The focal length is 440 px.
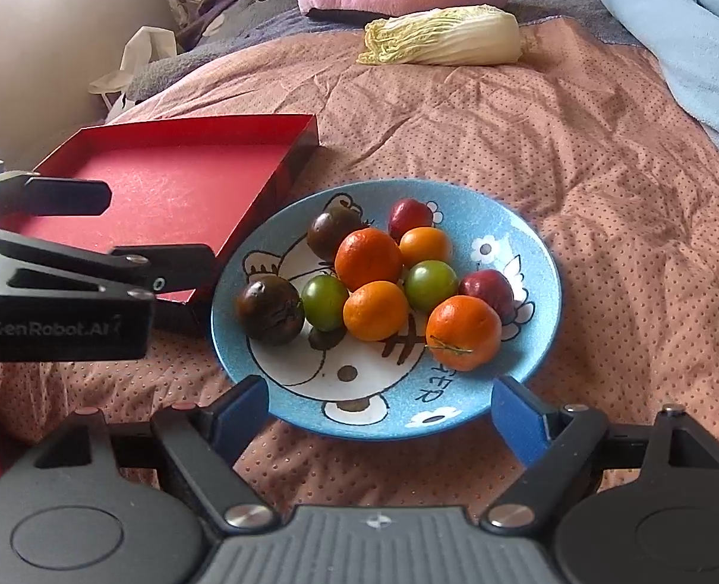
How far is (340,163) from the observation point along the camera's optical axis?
375 mm

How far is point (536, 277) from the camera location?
0.811ft

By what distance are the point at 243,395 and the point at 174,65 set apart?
3.458 ft

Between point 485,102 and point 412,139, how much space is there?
98 mm

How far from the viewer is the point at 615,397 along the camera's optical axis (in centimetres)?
20.3

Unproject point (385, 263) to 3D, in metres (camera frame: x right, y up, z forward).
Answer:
(0.015, 0.017, 0.261)

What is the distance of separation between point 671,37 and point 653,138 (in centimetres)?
15.1

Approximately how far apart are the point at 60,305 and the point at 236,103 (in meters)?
0.47

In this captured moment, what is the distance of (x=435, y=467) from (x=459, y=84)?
1.299 ft

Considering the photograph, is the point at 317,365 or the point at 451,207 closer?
the point at 317,365

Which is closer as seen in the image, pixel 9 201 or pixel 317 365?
pixel 9 201

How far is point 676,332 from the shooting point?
21.4 cm

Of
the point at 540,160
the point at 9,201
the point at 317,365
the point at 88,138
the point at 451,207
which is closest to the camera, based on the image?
the point at 9,201

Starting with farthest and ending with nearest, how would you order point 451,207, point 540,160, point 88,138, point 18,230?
point 88,138, point 18,230, point 540,160, point 451,207

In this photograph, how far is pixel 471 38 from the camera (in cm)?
44.6

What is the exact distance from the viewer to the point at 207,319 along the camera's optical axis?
26.0cm

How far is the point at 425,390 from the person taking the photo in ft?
0.75

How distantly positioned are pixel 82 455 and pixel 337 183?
1.007ft

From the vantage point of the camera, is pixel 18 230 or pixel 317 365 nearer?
pixel 317 365

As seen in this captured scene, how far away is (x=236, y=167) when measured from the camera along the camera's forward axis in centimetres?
39.7

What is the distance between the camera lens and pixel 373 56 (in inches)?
20.26

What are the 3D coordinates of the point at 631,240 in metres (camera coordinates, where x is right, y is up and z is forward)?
(0.179, 0.033, 0.253)

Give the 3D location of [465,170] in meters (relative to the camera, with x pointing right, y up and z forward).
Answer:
(0.085, 0.098, 0.344)
